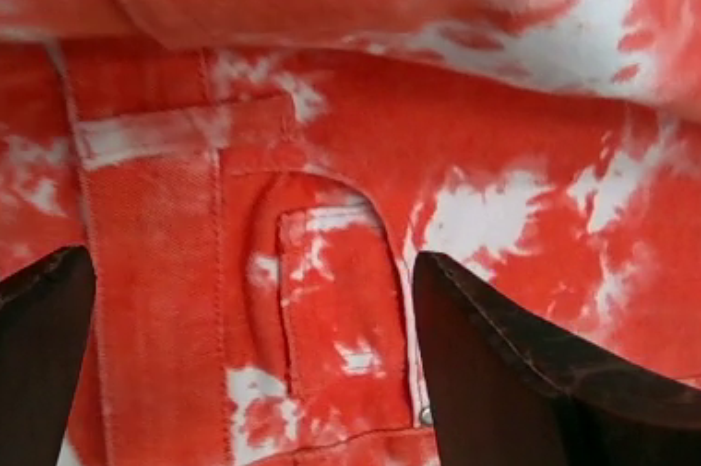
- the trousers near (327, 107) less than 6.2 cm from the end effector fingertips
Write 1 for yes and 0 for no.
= 0
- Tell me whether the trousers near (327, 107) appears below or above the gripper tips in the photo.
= above
